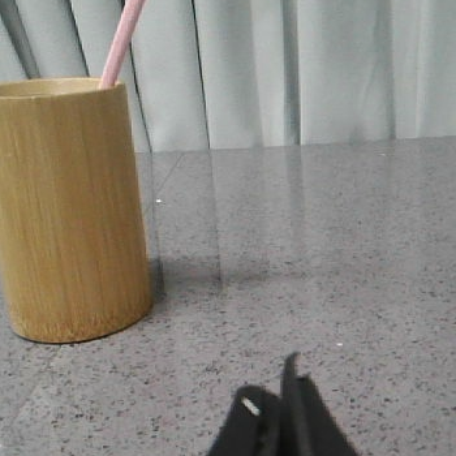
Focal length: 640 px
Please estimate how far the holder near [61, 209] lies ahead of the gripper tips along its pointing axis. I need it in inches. It's 8 inches.
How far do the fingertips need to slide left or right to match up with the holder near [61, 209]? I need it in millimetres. 105 millimetres to the left or so.
